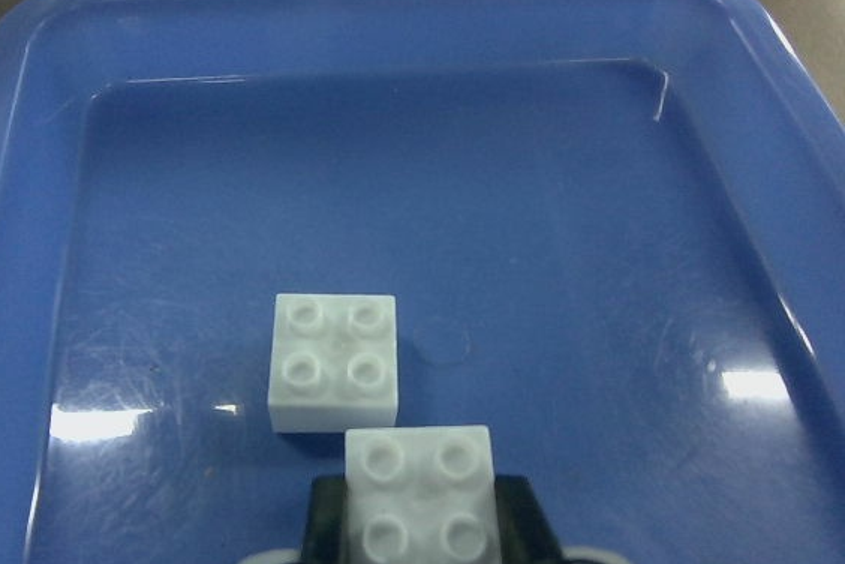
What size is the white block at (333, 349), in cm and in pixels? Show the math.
Real span ≈ 3.5 cm
Edges: (333, 296), (333, 431)
Span in pixels = 431 - 296 = 135 px
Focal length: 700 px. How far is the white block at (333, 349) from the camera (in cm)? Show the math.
Distance from the camera = focal length * real span / span in pixels = 700 * 3.5 / 135 = 18.1 cm
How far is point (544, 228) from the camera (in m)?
0.23
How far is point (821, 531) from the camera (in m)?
0.18
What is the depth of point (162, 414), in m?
0.19
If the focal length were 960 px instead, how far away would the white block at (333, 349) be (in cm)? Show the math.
Distance from the camera = focal length * real span / span in pixels = 960 * 3.5 / 135 = 24.9 cm
